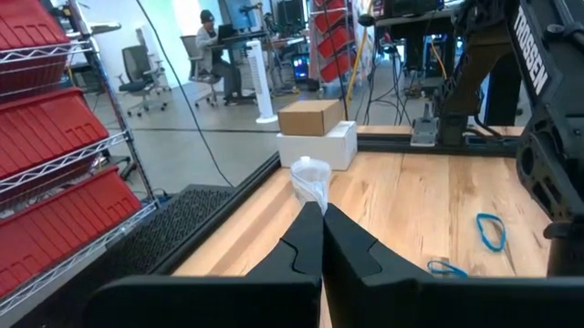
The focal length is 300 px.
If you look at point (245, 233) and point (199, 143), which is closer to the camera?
point (245, 233)

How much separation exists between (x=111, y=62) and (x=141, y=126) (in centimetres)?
134.7

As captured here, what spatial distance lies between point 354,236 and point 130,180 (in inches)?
117.48

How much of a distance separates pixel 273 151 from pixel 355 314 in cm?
279.3

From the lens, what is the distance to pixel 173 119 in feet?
14.350

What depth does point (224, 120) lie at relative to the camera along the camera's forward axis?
3.944 meters

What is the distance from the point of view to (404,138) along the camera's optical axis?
0.704 meters

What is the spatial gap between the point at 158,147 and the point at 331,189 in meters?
3.351

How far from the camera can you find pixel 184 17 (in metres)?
4.738

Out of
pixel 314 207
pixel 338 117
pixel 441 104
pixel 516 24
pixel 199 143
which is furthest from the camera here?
pixel 199 143

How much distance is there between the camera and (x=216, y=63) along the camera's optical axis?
4217 millimetres

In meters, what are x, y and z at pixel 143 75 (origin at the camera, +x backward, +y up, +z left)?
(-4.938, 1.544, 2.533)

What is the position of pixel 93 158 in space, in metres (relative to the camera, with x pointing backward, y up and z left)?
(-1.154, 0.031, 0.791)

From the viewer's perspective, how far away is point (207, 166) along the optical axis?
2746 mm

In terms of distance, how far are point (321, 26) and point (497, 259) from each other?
3686 millimetres

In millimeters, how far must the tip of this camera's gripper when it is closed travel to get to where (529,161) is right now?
153

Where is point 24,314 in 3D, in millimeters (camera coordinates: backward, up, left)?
(-596, -301, 548)

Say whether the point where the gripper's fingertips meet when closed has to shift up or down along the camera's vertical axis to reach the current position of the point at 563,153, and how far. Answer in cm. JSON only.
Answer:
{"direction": "up", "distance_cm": 2.6}

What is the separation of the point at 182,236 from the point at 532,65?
77.3 centimetres

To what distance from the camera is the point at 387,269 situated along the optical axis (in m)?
0.060

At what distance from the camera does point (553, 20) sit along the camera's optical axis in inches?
8.77

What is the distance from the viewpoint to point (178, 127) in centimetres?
399.3

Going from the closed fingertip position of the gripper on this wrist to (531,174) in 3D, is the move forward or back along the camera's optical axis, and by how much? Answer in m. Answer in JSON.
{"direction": "forward", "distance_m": 0.067}

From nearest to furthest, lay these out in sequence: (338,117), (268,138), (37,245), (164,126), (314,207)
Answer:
1. (314,207)
2. (338,117)
3. (37,245)
4. (268,138)
5. (164,126)

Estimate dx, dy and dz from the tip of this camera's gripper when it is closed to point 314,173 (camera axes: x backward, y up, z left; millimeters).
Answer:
(-18, 16, 2)

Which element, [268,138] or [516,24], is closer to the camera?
[516,24]

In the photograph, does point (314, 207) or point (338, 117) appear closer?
point (314, 207)
